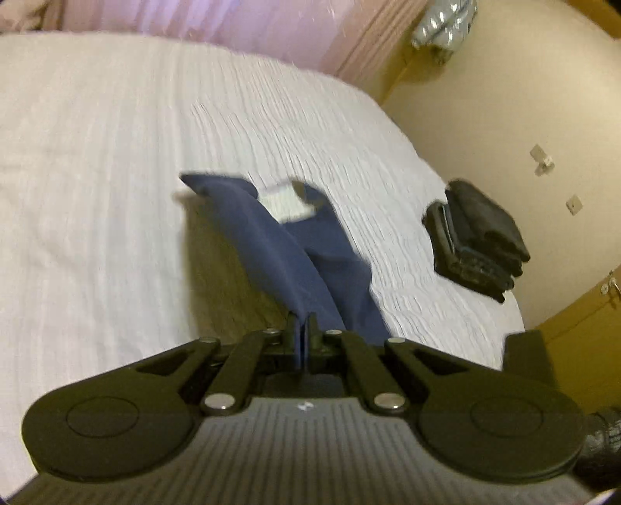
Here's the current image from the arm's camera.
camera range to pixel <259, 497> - 4 centimetres
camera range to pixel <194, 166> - 40 centimetres
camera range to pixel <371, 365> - 8 centimetres
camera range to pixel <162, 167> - 37 centimetres
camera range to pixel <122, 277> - 26 centimetres
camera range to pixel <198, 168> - 40 centimetres
